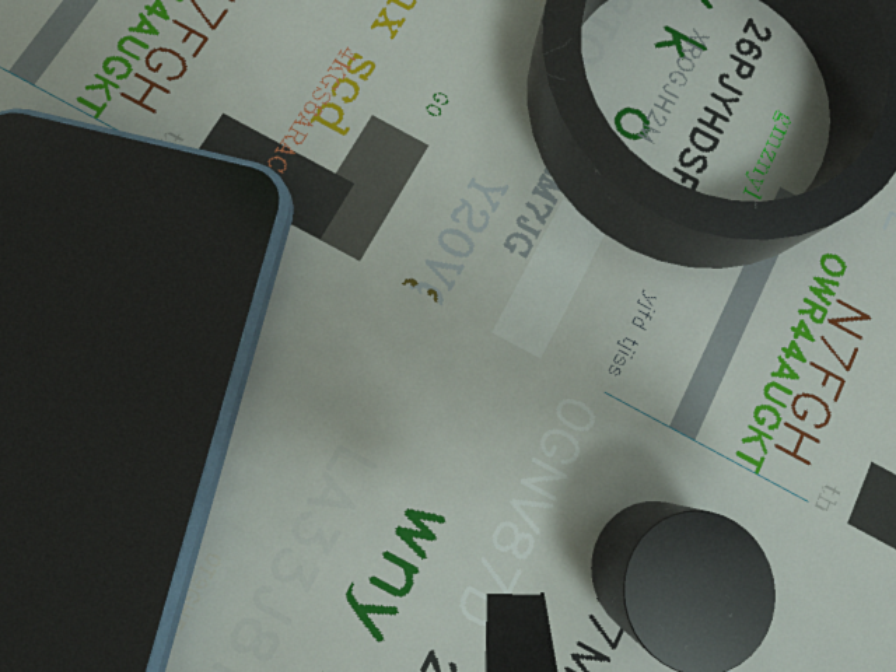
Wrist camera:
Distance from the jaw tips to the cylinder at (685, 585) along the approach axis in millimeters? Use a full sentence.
Along the tool axis, the cylinder at (685, 585) sits beyond the tool tip by 32 millimetres.
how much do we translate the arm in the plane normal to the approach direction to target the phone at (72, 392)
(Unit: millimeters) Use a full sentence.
To aim the arm at the phone at (72, 392), jog it 130 millimetres to the left and 26 millimetres up.
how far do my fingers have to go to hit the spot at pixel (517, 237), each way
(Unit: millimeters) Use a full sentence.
The fingertips will meet the spot at pixel (517, 237) after a gripper-frame move of 31 millimetres to the left, 61 millimetres up and 79 millimetres forward.
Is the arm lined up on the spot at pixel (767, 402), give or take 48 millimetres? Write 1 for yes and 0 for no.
1
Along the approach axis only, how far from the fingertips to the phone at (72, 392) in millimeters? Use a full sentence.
In the pointing direction, the distance still to close between the jaws and the phone at (72, 392) is 50 millimetres.
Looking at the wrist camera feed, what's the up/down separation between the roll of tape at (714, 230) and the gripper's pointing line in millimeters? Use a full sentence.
For the arm to point straight at the roll of tape at (714, 230), its up/down shift in the gripper's own frame is 62 millimetres up.
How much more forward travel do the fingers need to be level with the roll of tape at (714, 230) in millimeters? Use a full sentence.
The approach-axis offset between the TCP and the roll of tape at (714, 230) is 58 millimetres.
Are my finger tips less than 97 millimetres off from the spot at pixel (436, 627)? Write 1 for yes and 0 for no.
1
